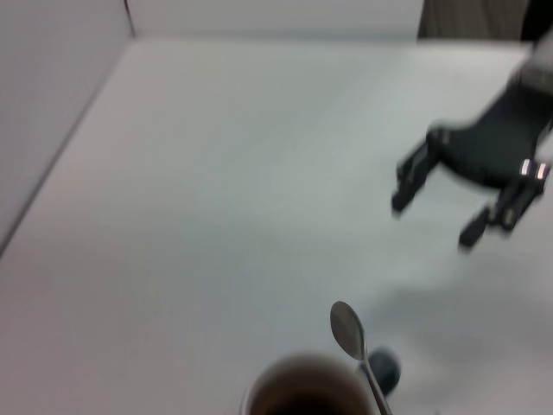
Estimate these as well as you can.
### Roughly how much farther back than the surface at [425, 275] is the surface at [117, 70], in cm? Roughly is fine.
22

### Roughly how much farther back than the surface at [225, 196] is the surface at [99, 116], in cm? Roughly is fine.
9

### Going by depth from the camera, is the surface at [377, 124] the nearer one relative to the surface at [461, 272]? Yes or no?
no

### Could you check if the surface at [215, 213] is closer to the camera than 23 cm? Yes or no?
no

